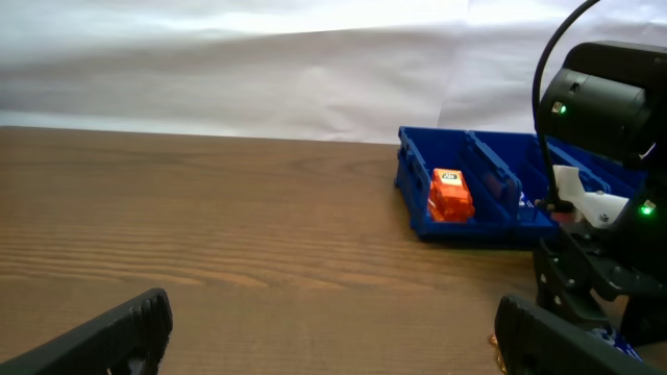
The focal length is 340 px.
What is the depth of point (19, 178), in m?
0.47
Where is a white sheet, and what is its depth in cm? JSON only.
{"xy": [302, 69], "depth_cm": 57.1}
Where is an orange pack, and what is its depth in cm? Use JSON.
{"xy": [450, 198], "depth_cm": 39.3}
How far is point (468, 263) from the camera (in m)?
0.37
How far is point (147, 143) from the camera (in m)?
0.59
